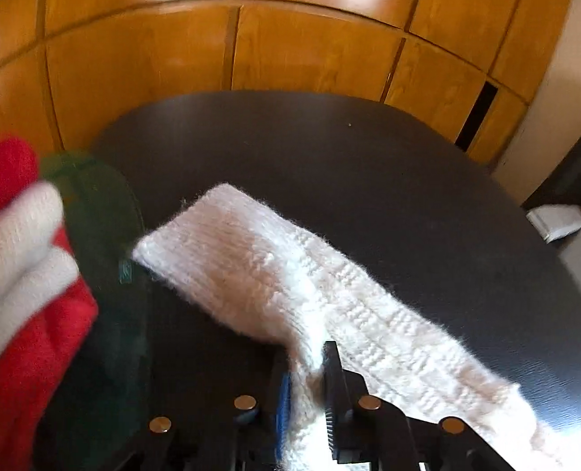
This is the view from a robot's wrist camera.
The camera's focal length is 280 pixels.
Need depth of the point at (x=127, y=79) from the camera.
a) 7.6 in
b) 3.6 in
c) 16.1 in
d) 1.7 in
c
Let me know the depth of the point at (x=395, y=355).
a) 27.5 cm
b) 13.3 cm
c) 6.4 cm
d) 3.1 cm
b
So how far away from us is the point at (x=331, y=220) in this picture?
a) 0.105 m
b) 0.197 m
b
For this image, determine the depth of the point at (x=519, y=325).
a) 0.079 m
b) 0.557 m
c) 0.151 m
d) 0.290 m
c
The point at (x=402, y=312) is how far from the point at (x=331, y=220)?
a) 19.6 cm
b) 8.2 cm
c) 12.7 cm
b
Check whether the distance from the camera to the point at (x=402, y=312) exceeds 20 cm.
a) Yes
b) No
b
